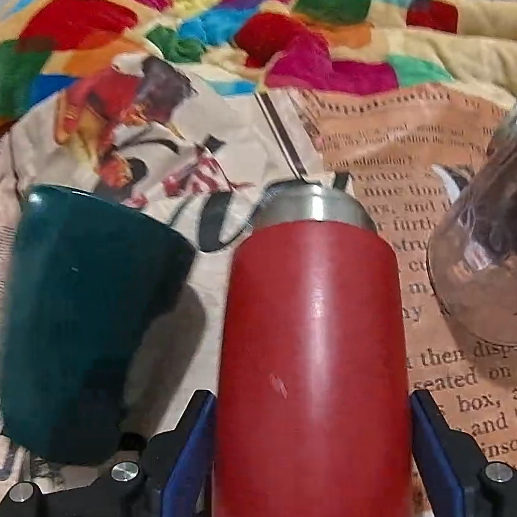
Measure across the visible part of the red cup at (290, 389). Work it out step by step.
Physical size ≈ 5.5 cm
Edge pixels: (217, 389), (408, 389)
Size in pixels = 408 - 217 = 191 px
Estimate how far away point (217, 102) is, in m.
0.305
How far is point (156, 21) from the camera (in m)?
0.412
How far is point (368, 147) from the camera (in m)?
0.327
